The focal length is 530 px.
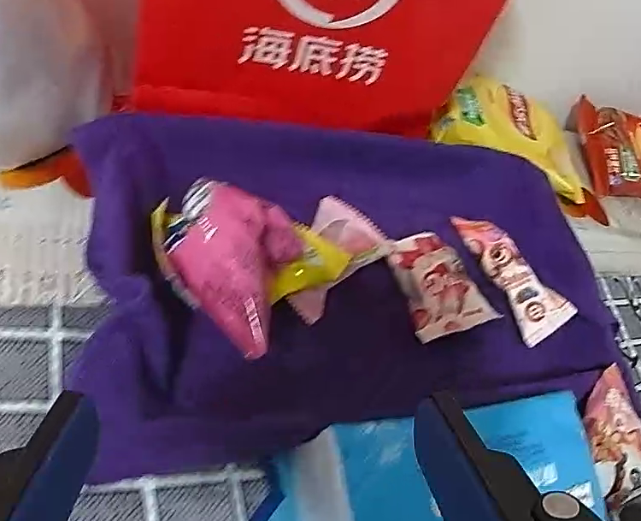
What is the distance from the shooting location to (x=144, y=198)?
11.52 inches

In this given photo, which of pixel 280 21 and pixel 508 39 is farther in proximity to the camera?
pixel 508 39

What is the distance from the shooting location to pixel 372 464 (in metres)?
0.208

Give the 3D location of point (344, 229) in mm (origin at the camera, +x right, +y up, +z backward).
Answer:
(15, 18, -314)

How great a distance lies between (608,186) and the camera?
1.719 ft

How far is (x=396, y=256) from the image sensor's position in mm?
335

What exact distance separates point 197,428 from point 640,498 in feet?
1.064

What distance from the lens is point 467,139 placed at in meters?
0.424

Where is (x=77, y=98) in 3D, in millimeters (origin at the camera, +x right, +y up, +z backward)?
(-152, 104, -298)

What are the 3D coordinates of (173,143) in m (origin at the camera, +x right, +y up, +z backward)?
(-0.093, 0.075, -0.322)

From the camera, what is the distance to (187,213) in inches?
10.07

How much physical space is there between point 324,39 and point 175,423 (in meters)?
0.243

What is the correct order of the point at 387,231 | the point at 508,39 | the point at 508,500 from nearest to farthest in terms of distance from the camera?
1. the point at 508,500
2. the point at 387,231
3. the point at 508,39

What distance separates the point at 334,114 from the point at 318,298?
142mm

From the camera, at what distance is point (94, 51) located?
0.295m

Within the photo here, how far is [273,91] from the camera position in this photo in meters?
0.340

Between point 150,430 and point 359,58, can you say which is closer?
point 150,430

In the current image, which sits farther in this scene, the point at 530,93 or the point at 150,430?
the point at 530,93

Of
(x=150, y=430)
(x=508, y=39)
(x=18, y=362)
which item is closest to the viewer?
(x=150, y=430)

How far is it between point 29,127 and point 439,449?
11.52 inches

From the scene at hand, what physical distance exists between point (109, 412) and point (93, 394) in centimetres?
1.1

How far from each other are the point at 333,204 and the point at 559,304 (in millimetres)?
165

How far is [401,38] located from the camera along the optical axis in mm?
322
